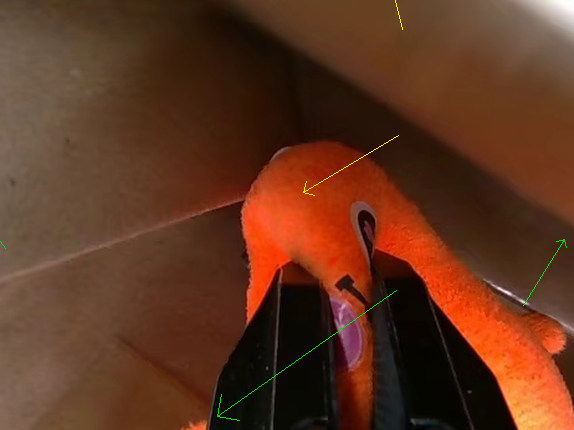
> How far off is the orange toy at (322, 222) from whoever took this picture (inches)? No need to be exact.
3 inches
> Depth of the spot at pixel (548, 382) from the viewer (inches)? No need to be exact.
4 inches
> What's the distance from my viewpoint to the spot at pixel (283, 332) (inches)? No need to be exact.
3 inches
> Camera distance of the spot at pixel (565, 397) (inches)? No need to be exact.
4 inches
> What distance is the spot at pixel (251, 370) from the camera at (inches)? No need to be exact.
3 inches
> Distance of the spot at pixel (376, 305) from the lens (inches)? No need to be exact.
3 inches
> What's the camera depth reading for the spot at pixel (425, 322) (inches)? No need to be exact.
3 inches
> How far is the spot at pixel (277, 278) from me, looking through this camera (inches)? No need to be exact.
3 inches
